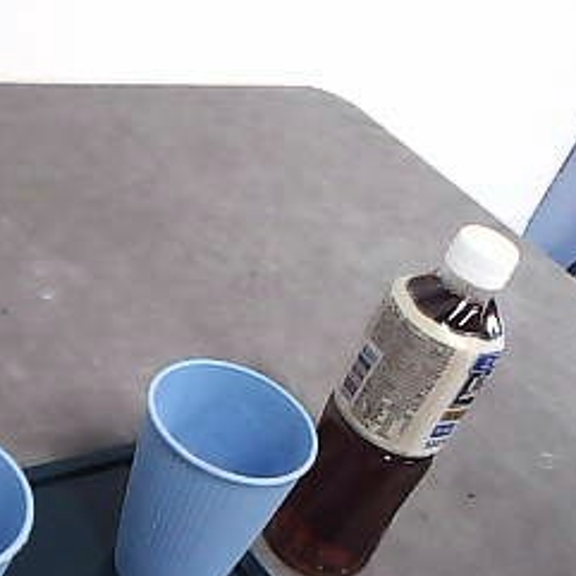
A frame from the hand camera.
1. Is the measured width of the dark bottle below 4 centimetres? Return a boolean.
False
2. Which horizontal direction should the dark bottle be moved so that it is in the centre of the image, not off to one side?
Left
